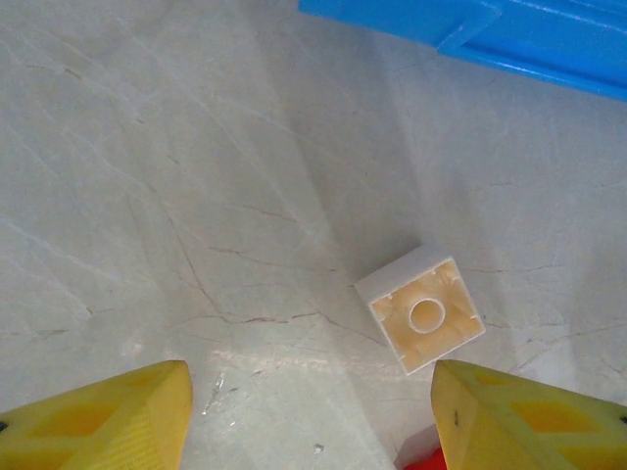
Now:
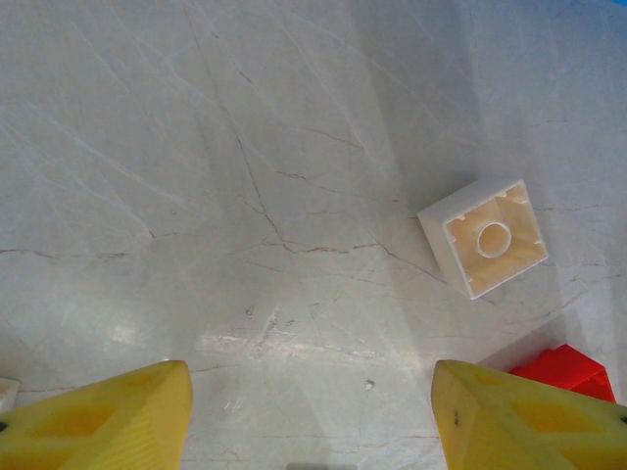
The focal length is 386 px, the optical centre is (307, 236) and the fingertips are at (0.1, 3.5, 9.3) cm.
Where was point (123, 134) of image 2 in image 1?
[56, 218]
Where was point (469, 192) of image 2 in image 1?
[401, 266]
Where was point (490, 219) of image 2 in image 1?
[422, 295]
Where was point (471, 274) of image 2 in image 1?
[404, 350]
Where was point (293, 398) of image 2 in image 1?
[241, 463]
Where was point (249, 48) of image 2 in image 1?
[174, 131]
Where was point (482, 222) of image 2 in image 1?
[413, 299]
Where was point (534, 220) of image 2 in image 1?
[467, 295]
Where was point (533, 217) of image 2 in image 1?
[466, 293]
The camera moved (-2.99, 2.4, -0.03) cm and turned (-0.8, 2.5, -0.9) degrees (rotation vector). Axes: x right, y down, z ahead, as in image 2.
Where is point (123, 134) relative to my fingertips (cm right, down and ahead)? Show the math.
Same point in image 1: (56, 218)
Lens distortion: small
Corrected for the turn = (56, 218) rotated by (0.8, -2.5, 0.9) degrees = (31, 208)
Parallax in x = 31 - 123 = -92 px
Pixels from centre = 31 - 307 = -276 px
Depth = (focal length * move right - pixels from centre * move ahead) / parallax = (386 * (-2.99) - (-276) * (-0.03)) / (-92) = (-1154.14 - 8.28) / (-92) = -1162.42 / (-92) = 12.6 cm
Right of the camera = (x - centre x) * depth / focal length = (123 - 307) * 12.6 / 386 = -6.0 cm
Down from the camera = (y - centre y) * depth / focal length = (134 - 236) * 12.6 / 386 = -3.3 cm
Offset = (right, down, depth) - fingertips = (-6.0, -3.3, 12.6) - (0.1, 3.5, 9.3) = (-6.1, -6.8, 3.3) cm
Is that point where the fingertips would close? no
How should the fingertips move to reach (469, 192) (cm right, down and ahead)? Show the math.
Same point in image 1: (401, 266)
Lens distortion: small
Corrected for the turn = (401, 266) rotated by (0.8, -2.5, 0.9) degrees = (383, 262)
Parallax in x = 383 - 469 = -86 px
Pixels from centre = 383 - 307 = 76 px
Depth = (focal length * move right - pixels from centre * move ahead) / parallax = (386 * (-2.99) - 76 * (-0.03)) / (-86) = (-1154.14 - (-2.28)) / (-86) = -1151.86 / (-86) = 13.4 cm
Right of the camera = (x - centre x) * depth / focal length = (469 - 307) * 13.4 / 386 = 5.6 cm
Down from the camera = (y - centre y) * depth / focal length = (192 - 236) * 13.4 / 386 = -1.5 cm
Offset = (right, down, depth) - fingertips = (5.6, -1.5, 13.4) - (0.1, 3.5, 9.3) = (5.5, -5.0, 4.1) cm
Is that point where the fingertips would close? no
